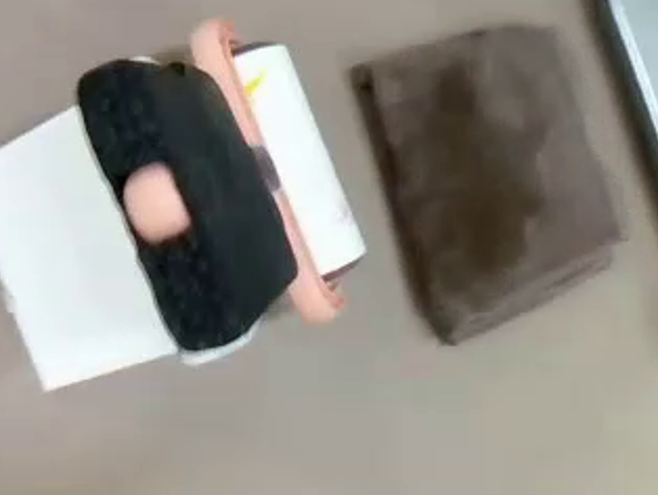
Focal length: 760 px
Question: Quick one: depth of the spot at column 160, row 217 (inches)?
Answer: 7.7 inches

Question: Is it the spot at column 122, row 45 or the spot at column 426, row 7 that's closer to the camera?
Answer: the spot at column 122, row 45

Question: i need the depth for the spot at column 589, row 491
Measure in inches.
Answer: 18.3 inches

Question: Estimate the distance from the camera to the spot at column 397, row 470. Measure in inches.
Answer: 15.7 inches

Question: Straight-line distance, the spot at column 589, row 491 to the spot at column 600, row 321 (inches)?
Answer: 4.5 inches

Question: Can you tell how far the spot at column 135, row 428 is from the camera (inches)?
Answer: 13.2 inches

